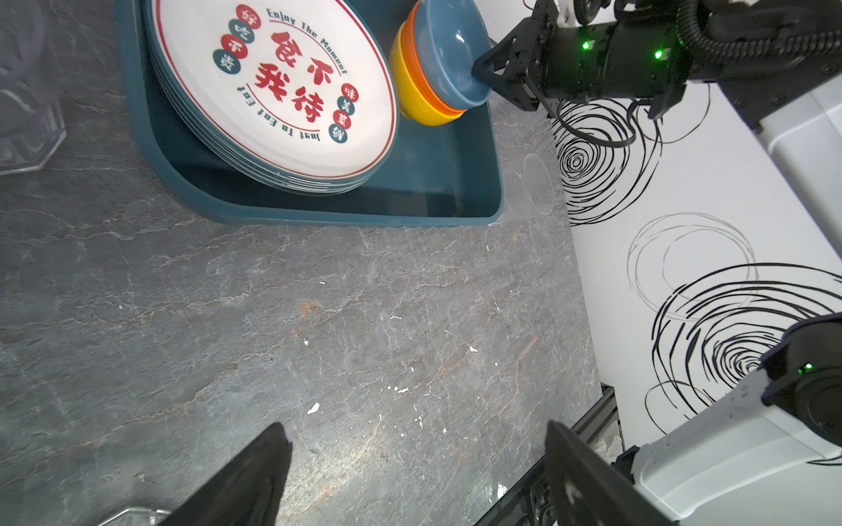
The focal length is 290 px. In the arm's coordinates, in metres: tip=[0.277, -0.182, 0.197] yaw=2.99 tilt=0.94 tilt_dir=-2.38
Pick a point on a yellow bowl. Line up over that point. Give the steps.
Yellow bowl: pixel (410, 108)
Where the gripper would land: (261, 382)
Offset right in the picture ≈ 0.120 m
Offset up in the picture ≈ 0.276 m
Picture right, in the arm's axes = (cos(yaw), sin(yaw)) = (cos(2.99), sin(2.99)) = (-0.989, 0.151)
Picture up, in the arm's axes = (-sin(yaw), cos(yaw)) = (-0.151, -0.989)
Move = offset right × picture right + offset up × picture up = 0.120 × (-0.989, 0.151) + 0.276 × (-0.151, -0.989) = (-0.160, -0.255) m
New position = tip + move = (0.277, -0.182) + (-0.160, -0.255) = (0.117, -0.437) m
Length of the move = √((-0.160)² + (-0.255)²) = 0.301 m
Lined up before moving (within 0.02 m)? 0.301 ≥ 0.02, so no
